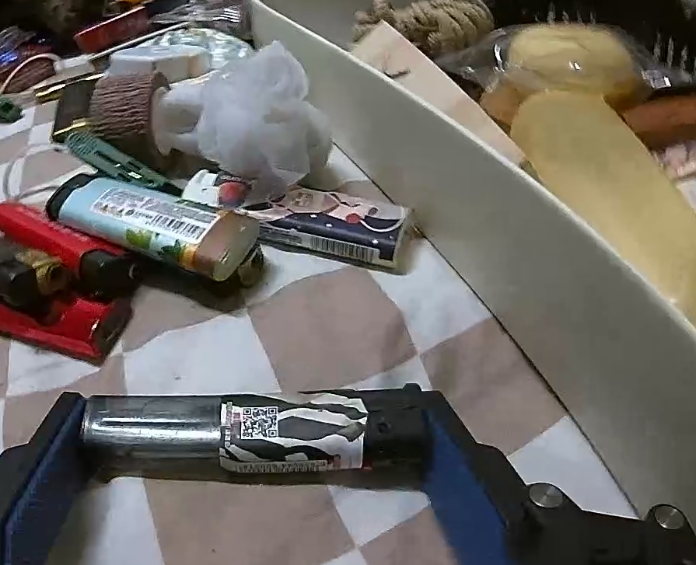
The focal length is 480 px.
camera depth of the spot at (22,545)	6 cm
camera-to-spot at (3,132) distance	22 cm
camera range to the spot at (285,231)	15 cm
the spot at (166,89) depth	17 cm
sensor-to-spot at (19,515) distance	6 cm
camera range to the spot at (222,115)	14 cm
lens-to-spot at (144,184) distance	16 cm
